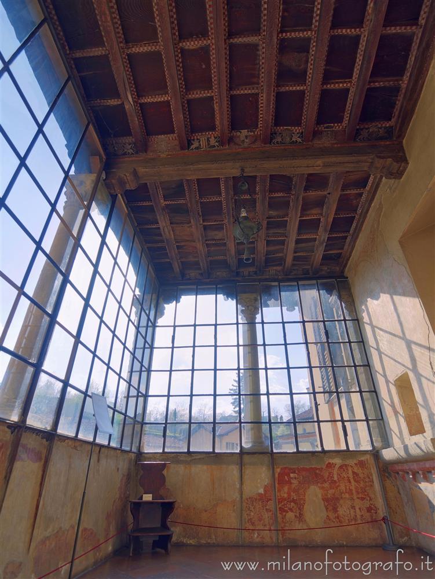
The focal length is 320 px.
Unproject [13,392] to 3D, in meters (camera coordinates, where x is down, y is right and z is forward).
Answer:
(0.98, -1.95, 3.07)

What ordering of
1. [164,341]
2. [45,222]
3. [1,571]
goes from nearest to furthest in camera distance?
[1,571], [45,222], [164,341]

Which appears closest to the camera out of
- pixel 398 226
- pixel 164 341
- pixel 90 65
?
pixel 90 65

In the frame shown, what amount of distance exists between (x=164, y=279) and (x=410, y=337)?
5923 millimetres

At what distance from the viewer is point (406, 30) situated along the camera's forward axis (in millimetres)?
4207

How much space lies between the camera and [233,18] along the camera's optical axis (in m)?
4.16

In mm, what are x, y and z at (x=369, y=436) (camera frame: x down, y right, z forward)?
(2988, 3088, 6523)

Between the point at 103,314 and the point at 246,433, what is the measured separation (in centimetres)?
392

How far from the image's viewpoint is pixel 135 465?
21.0 ft

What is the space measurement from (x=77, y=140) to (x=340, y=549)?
7.77 m

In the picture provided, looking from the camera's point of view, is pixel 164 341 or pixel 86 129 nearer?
pixel 86 129

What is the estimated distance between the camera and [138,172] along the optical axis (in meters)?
5.63

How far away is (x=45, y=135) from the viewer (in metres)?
3.81

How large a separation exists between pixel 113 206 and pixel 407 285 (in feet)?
17.3

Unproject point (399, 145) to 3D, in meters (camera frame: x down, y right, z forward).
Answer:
(-2.39, 3.02, 5.34)

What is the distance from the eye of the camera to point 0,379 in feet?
9.44

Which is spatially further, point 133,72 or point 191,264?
point 191,264

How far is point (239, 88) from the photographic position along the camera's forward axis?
485cm

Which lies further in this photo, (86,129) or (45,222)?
(86,129)

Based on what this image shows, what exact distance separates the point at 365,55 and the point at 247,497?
24.5 feet

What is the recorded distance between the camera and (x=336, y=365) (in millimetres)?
7391

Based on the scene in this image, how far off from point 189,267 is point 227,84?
15.3 ft

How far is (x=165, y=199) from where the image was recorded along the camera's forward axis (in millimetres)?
6641
